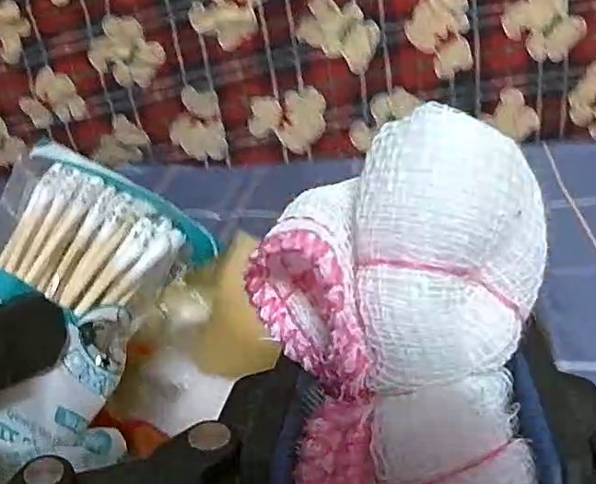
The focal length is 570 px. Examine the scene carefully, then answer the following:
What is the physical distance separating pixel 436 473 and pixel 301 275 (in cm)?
3.9

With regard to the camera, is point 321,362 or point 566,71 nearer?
point 321,362

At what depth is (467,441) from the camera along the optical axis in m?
0.079

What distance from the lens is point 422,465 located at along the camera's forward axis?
7.9cm

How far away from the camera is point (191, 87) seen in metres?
0.511

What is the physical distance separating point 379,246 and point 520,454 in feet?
0.130

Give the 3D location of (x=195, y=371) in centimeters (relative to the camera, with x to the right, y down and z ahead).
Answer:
(-5.0, 6.2, 26.5)

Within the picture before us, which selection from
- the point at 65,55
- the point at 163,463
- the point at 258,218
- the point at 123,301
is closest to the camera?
the point at 163,463

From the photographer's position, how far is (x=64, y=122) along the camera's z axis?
1.775 feet

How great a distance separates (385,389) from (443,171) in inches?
1.42

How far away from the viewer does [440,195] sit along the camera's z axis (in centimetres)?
8.5

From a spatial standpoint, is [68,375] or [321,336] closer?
[321,336]

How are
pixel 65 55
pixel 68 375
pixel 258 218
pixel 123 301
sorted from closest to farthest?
1. pixel 68 375
2. pixel 123 301
3. pixel 258 218
4. pixel 65 55

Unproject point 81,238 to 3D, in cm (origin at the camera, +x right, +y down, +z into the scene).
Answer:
(-6.0, 0.0, 14.8)

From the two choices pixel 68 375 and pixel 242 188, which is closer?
pixel 68 375

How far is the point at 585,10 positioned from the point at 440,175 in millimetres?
448

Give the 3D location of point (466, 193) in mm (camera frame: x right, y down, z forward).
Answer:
(26, -7, 85)

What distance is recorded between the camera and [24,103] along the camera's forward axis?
53.0 cm

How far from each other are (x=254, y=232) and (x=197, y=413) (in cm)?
19.3

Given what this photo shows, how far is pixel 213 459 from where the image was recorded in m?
0.079

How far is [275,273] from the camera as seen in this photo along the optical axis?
0.324 ft

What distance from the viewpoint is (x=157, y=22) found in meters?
0.474
